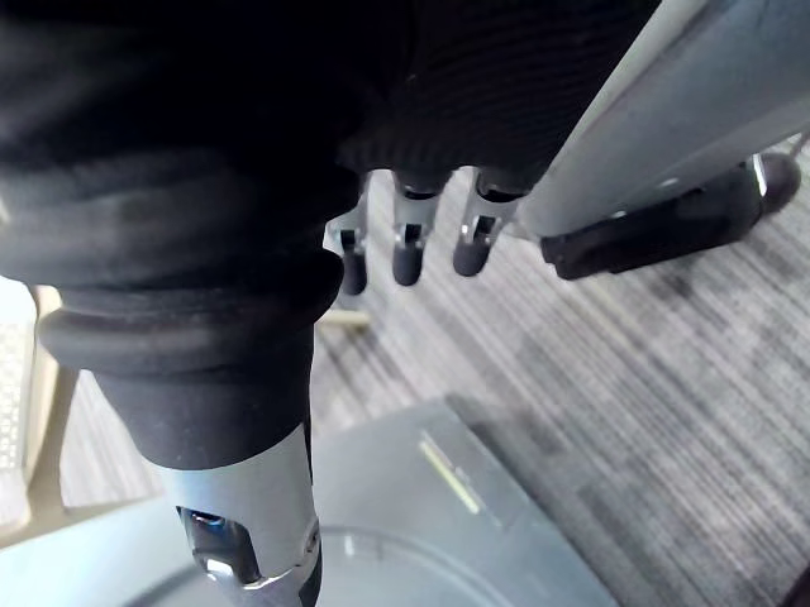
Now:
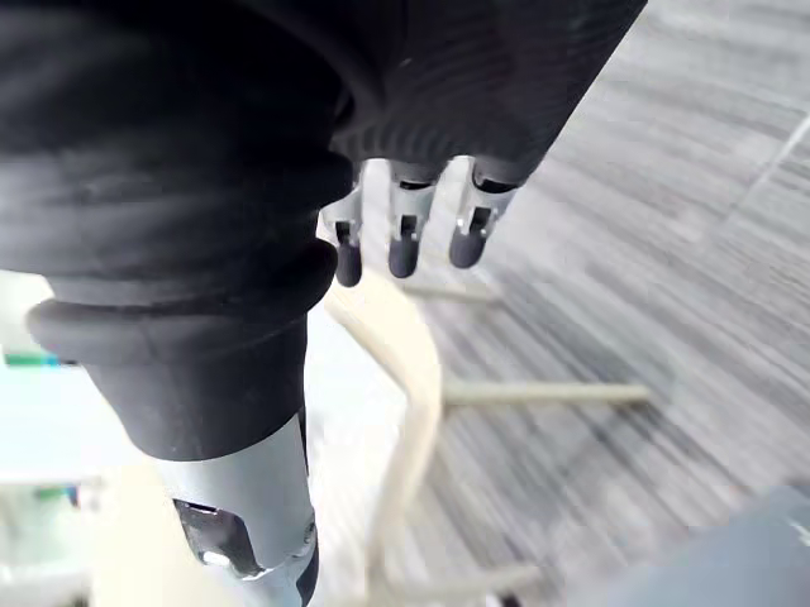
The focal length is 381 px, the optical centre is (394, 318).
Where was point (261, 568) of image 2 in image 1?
on the gripper
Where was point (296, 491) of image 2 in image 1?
on the gripper
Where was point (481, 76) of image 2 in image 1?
on the gripper
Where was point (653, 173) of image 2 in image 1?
hidden
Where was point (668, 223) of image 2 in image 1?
hidden
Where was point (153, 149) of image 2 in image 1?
on the gripper
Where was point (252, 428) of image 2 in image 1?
on the gripper
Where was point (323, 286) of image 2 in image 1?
on the gripper
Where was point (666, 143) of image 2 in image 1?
hidden
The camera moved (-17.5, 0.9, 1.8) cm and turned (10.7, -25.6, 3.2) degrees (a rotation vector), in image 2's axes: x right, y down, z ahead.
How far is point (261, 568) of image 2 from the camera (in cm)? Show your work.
Match in image 1: it moves with the camera, so can't triangulate
Estimated depth ≈ 9.9 cm
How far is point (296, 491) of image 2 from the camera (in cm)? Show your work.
Match in image 1: it moves with the camera, so can't triangulate
Estimated depth ≈ 9.8 cm
